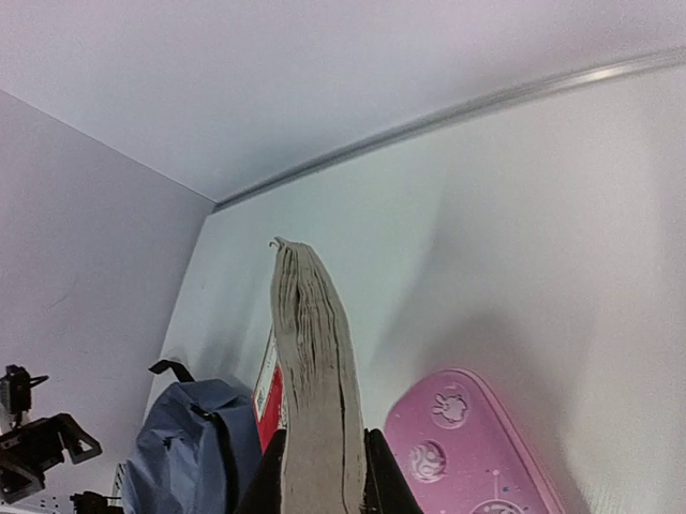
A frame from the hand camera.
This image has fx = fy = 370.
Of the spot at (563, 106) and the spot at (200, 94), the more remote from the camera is the spot at (200, 94).
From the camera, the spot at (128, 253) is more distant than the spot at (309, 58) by 15.8 inches.
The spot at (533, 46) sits 11.6 inches from the camera.
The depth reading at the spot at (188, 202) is 36.5 inches.
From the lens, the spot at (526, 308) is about 10.0 inches away.
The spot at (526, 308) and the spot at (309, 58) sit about 14.6 inches from each other.
